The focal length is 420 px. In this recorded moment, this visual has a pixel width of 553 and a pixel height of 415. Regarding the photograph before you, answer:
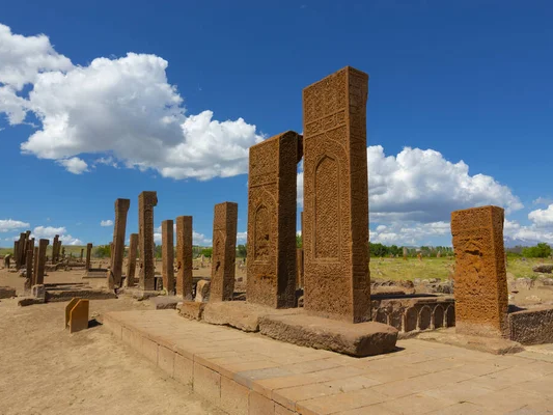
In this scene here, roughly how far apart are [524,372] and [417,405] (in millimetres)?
1781

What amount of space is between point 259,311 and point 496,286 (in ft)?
11.0

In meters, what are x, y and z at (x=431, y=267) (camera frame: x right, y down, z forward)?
(11.60, 4.47, 31.70)

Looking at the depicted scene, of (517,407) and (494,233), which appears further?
(494,233)

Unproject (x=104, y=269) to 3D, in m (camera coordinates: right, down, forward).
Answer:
(-11.41, 4.09, 27.94)

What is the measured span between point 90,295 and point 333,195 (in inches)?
417

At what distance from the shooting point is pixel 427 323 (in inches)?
259

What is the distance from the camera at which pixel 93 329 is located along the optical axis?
29.3 feet

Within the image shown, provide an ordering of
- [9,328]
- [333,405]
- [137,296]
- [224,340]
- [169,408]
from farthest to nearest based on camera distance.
[137,296] → [9,328] → [224,340] → [169,408] → [333,405]

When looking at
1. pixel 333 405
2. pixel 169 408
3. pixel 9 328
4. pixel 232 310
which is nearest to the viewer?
pixel 333 405

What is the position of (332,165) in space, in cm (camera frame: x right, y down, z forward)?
(78, -59, 588)

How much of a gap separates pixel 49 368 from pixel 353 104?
6.15 m

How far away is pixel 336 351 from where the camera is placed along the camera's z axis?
15.9 feet

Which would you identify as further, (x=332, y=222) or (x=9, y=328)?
(x=9, y=328)

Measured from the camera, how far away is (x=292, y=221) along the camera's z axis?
690 cm

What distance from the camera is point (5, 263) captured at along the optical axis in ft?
105

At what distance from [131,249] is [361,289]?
1397 cm

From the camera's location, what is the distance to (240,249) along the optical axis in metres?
79.2

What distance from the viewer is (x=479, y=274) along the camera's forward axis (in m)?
5.89

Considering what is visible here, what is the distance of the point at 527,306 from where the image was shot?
7.16m

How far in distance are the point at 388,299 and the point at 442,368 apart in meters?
2.09

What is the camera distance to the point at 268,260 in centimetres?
698

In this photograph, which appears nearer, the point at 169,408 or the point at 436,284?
the point at 169,408
